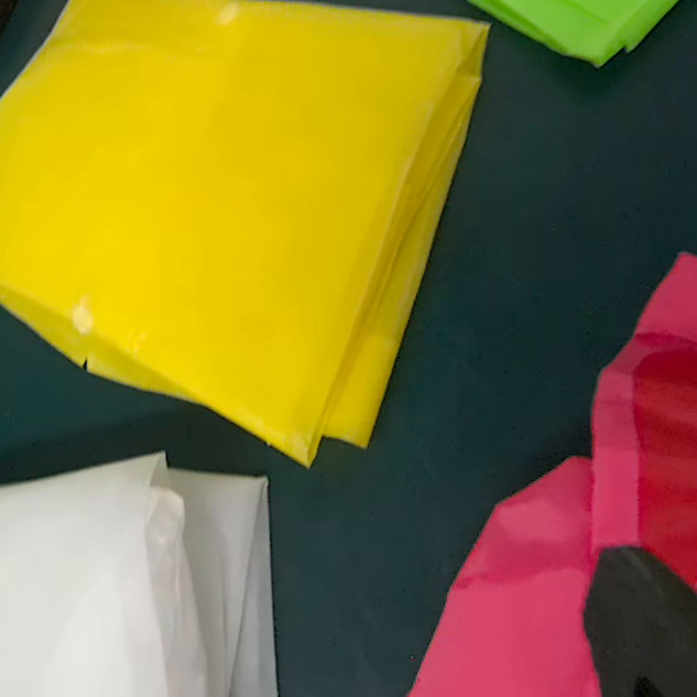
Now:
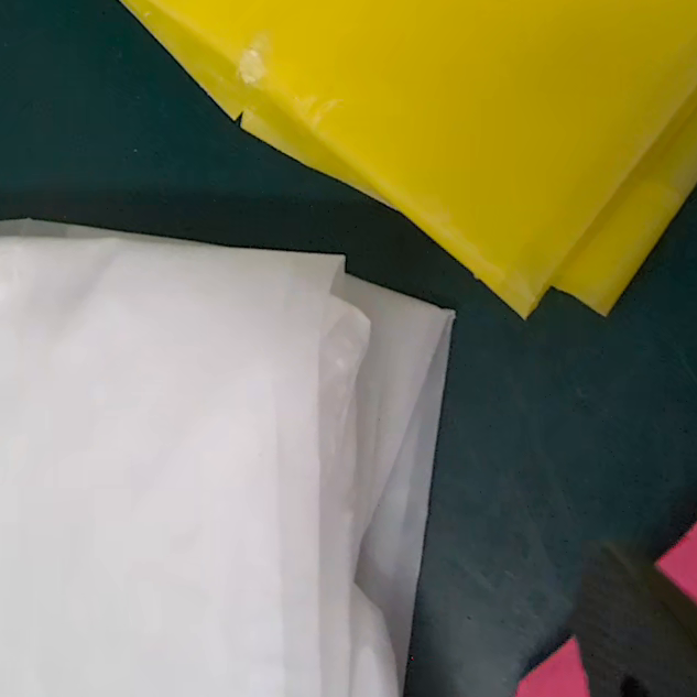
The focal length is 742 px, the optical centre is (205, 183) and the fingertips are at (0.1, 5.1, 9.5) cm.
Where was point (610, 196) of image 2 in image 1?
[343, 353]
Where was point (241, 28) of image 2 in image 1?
[72, 291]
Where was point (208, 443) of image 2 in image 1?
[71, 645]
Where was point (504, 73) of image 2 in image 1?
[256, 280]
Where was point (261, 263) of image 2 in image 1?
[100, 477]
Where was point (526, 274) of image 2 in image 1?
[299, 430]
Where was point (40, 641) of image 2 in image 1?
out of view
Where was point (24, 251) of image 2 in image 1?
out of view
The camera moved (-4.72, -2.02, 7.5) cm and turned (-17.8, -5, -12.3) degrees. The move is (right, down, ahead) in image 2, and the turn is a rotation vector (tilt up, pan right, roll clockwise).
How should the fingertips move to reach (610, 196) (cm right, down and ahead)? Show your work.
Match in image 1: (343, 353)
Lens distortion: small
With the camera's turn undone = (343, 353) rotated by (17.8, 5, 12.3) degrees = (392, 154)
Shift in x = 392 − 610 = -218 px
Pixels from centre = 392 − 205 = 187 px
Depth = (focal length × move right − pixels from centre × move ahead) ÷ shift = (742 × (-4.72) − 187 × 7.5) ÷ (-218) = (-3502.24 − 1402.5) ÷ (-218) = -4904.74 ÷ (-218) = 22.5 cm
Right of the camera = (x − centre x) × depth ÷ focal length = (610 − 205) × 22.5 ÷ 742 = 12.3 cm
Down from the camera = (y − centre y) × depth ÷ focal length = (196 − 183) × 22.5 ÷ 742 = 0.4 cm
Offset = (right, down, depth) − fingertips = (12.3, 0.4, 22.5) − (0.1, 5.1, 9.5) = (12.2, -4.7, 13.0) cm
Between the fingers? no
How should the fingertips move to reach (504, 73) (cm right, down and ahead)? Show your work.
Match in image 1: (256, 280)
Lens distortion: small
With the camera's turn undone = (256, 280) rotated by (17.8, 5, 12.3) degrees = (325, 65)
Shift in x = 325 − 504 = -179 px
Pixels from centre = 325 − 205 = 120 px
Depth = (focal length × move right − pixels from centre × move ahead) ÷ shift = (742 × (-4.72) − 120 × 7.5) ÷ (-179) = (-3502.24 − 900) ÷ (-179) = -4402.24 ÷ (-179) = 24.6 cm
Right of the camera ≈ 9.9 cm
Down from the camera ≈ -3.4 cm
Offset = (right, down, depth) − fingertips = (9.9, -3.4, 24.6) − (0.1, 5.1, 9.5) = (9.8, -8.5, 15.1) cm
Between the fingers? no
